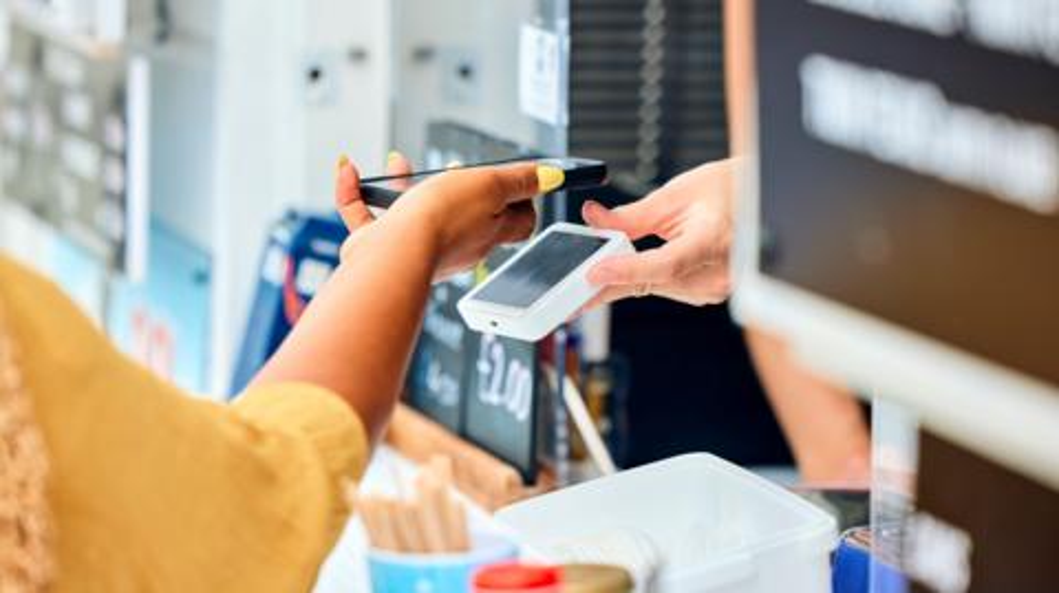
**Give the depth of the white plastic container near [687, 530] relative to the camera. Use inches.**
Somewhere near 81 in.

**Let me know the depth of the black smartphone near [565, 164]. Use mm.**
2113 mm, roughly.

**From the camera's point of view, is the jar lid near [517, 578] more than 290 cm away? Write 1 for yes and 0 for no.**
0

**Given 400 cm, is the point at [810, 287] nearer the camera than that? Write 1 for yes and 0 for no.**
1

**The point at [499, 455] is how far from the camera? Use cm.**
About 291 cm.

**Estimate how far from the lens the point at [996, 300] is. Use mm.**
Around 1502 mm.

